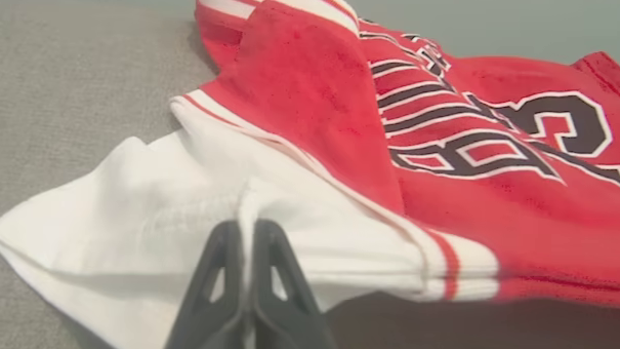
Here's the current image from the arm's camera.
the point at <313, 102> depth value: 212 millimeters
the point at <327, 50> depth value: 222 millimeters
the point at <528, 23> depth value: 703 millimeters
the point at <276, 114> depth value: 212 millimeters
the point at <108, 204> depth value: 160 millimeters
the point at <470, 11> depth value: 686 millimeters
